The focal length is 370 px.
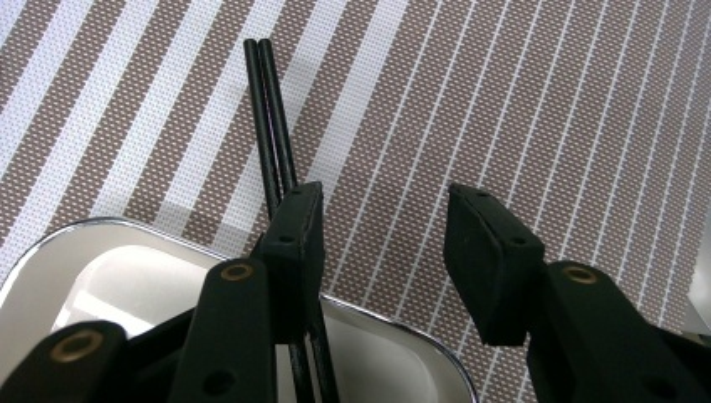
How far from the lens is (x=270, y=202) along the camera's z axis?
0.110 meters

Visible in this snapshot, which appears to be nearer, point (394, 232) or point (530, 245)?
point (530, 245)

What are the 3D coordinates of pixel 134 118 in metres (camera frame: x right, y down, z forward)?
(-0.082, -0.031, 0.136)

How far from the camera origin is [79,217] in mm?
131

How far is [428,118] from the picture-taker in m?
0.141

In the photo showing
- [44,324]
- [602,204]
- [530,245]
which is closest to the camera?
[530,245]

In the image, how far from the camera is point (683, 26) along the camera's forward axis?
0.501ft

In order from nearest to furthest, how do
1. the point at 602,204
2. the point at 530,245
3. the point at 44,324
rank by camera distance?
1. the point at 530,245
2. the point at 44,324
3. the point at 602,204

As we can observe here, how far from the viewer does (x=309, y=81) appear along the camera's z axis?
0.461 feet

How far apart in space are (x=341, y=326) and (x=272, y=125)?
0.072 metres

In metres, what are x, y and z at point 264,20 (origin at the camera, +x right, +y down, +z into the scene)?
(-0.035, -0.071, 0.142)

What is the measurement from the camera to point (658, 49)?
15.1cm

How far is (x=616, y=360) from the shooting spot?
0.050m

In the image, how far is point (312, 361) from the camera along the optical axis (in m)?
0.103

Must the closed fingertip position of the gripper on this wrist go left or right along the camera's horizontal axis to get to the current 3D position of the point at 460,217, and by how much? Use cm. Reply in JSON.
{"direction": "right", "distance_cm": 1.8}

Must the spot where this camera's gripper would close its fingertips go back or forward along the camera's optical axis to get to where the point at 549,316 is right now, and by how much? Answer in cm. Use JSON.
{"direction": "back", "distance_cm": 4.7}

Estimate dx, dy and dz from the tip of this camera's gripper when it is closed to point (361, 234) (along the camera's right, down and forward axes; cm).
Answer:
(-0.6, 0.6, 2.2)

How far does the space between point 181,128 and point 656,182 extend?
0.616ft

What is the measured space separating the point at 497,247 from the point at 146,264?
11.6 cm

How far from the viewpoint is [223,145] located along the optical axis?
0.136m

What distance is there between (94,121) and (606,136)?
0.198 m

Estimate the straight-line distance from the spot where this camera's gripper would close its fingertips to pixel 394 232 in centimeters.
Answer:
2.4

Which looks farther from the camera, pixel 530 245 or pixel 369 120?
pixel 369 120

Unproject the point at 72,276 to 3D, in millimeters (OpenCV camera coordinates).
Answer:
(-96, 26, 123)

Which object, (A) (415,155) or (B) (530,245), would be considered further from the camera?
(A) (415,155)
